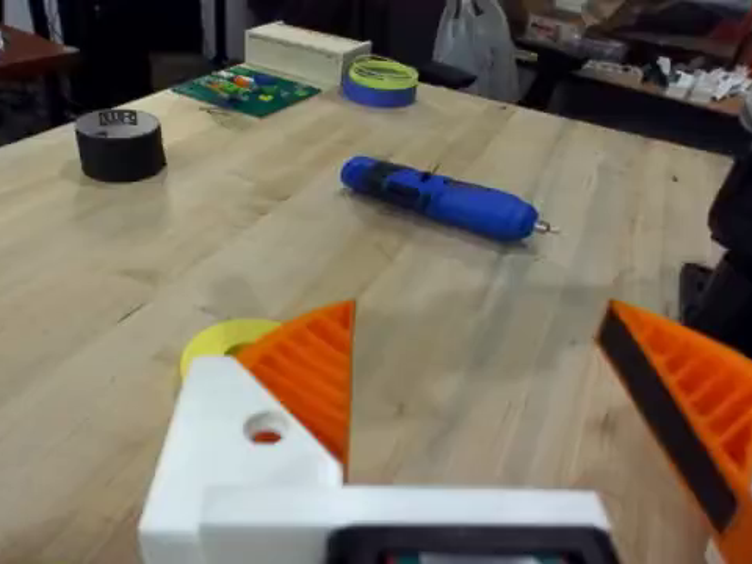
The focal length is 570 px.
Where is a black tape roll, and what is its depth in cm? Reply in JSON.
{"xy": [119, 144], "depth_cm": 56.3}
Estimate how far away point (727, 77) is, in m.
1.60
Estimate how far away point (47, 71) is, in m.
1.22
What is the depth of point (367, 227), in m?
0.56
